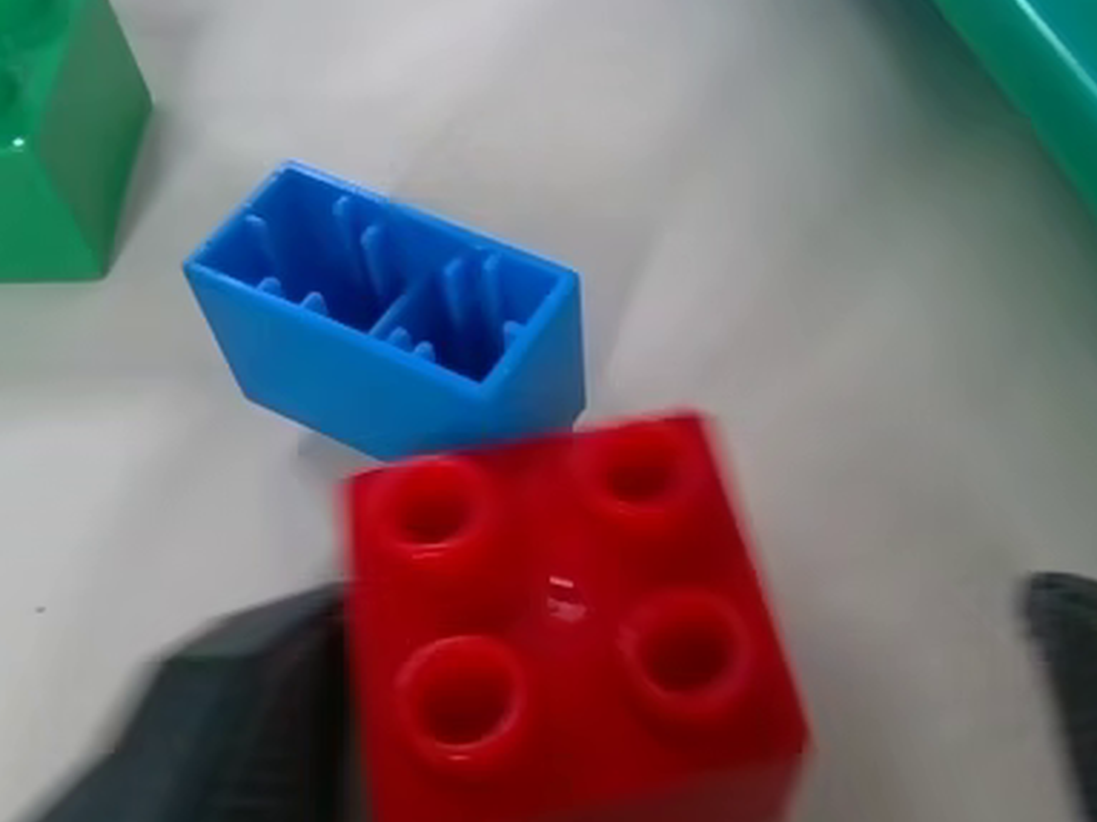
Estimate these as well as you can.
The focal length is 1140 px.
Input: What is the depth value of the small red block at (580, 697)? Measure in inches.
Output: I'd say 3.3 inches.
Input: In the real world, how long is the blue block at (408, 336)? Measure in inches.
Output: That's around 1.5 inches.
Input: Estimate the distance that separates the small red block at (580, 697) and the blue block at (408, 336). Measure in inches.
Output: 1.5 inches
